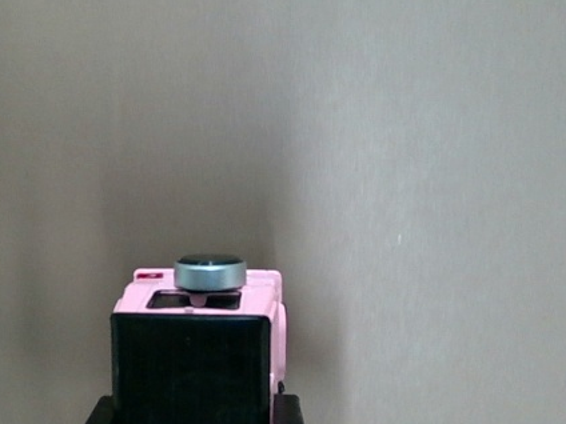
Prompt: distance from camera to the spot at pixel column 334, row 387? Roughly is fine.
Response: 20 centimetres

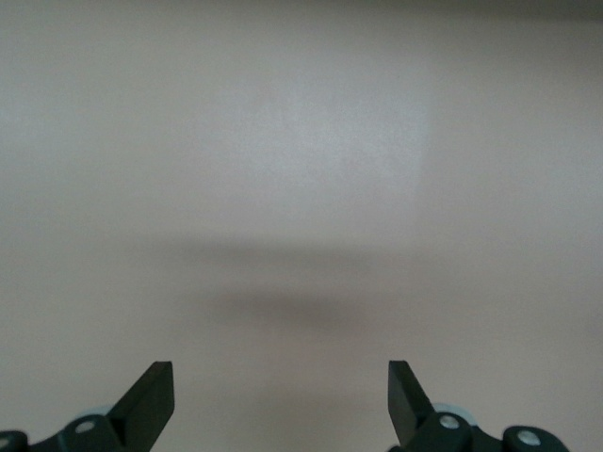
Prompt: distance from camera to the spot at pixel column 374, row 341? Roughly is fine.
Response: 54 centimetres

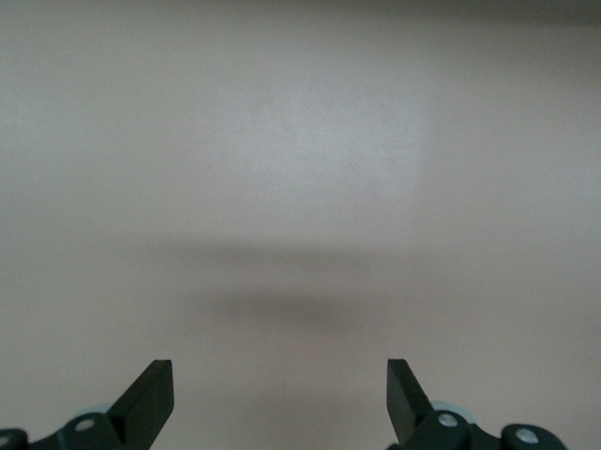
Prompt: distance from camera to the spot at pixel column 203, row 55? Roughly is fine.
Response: 50 centimetres

